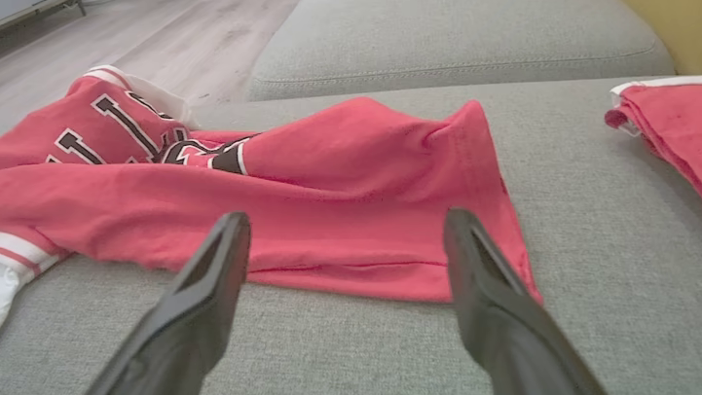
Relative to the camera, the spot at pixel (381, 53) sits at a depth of 608 mm.
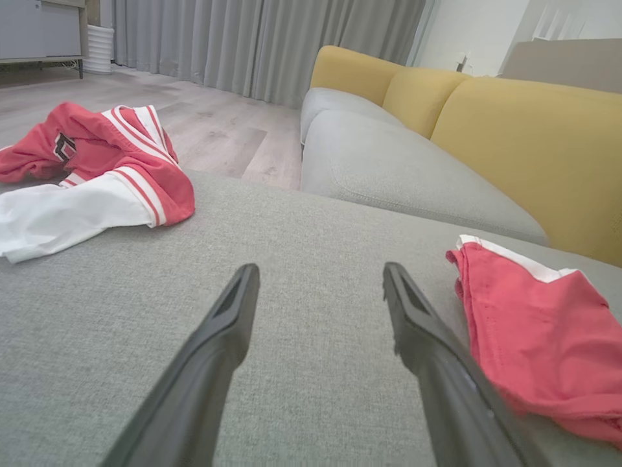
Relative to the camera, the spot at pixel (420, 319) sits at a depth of 79 mm.
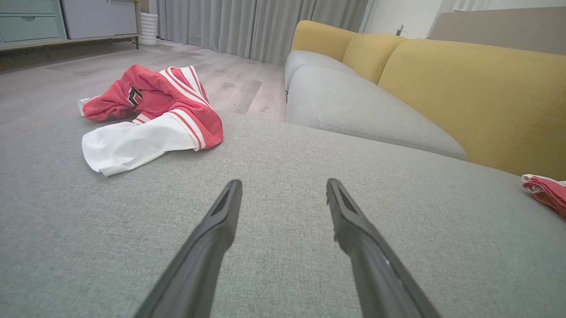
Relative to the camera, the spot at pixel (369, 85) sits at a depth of 1237 mm.
